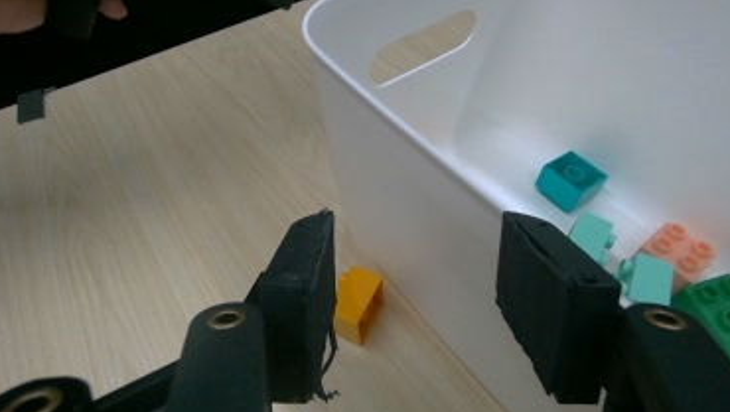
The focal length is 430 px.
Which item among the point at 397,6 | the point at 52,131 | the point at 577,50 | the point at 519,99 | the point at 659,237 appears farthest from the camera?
the point at 52,131

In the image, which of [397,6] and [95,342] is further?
[95,342]

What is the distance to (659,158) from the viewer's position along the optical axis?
0.847 feet

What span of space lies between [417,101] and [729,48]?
0.163 m

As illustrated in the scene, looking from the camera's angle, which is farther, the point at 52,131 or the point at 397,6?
the point at 52,131

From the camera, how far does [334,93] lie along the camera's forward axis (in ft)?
0.571

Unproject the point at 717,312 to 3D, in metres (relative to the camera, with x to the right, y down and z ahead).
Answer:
(0.188, 0.057, 0.219)

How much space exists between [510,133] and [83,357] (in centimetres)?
32.3

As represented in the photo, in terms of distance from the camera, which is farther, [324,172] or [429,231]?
[324,172]

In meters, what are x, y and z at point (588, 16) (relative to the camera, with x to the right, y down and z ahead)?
(0.133, -0.112, 0.251)

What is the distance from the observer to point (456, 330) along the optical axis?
202 millimetres

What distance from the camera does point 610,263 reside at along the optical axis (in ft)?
0.855

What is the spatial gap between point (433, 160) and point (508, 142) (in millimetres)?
221

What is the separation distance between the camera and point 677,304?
0.771ft

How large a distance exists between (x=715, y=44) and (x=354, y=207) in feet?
0.664

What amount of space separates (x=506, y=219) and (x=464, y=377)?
0.546 ft

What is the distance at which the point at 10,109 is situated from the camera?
405 mm

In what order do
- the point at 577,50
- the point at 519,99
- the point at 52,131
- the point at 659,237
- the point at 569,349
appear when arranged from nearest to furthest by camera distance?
the point at 569,349 → the point at 659,237 → the point at 577,50 → the point at 519,99 → the point at 52,131

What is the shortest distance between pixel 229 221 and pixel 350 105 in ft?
0.578

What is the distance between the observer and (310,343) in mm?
74

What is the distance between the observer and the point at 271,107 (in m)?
0.386

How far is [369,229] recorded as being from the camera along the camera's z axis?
23.8cm

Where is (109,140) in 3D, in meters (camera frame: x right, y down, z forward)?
(-0.216, -0.055, 0.371)
